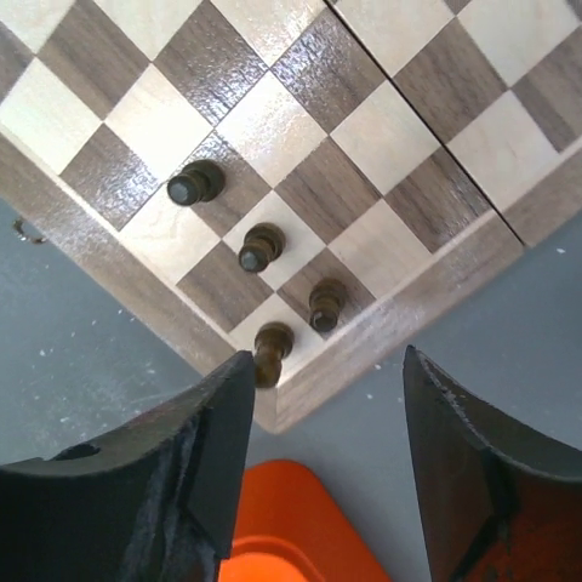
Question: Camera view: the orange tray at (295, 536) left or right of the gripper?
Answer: Should be left.

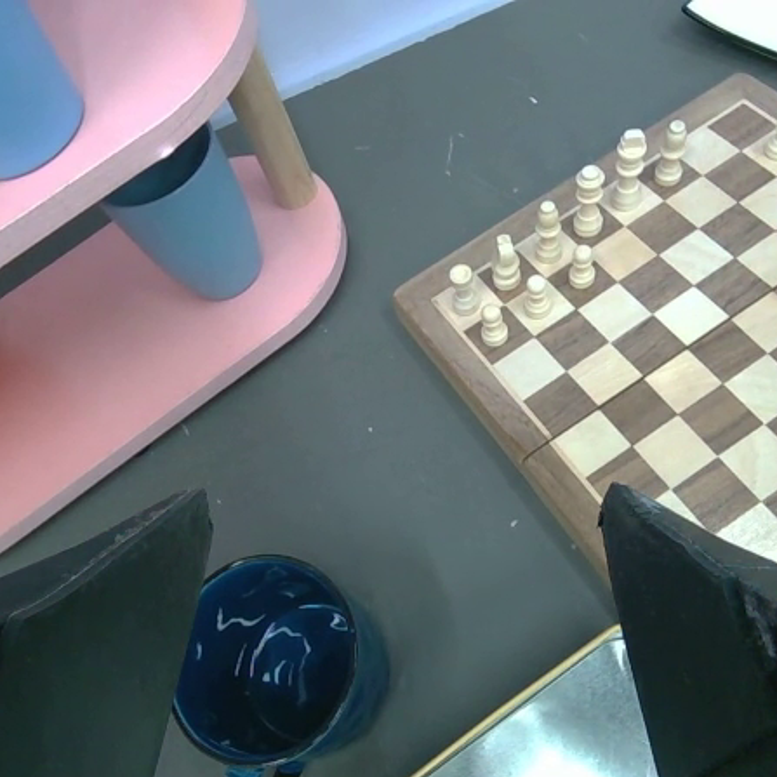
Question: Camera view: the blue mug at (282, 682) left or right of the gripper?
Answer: Should be left.

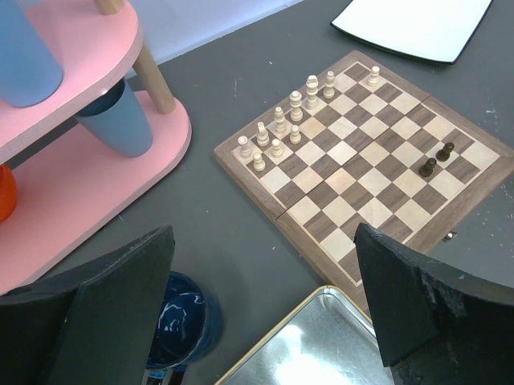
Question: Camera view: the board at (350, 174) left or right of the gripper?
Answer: Should be right.

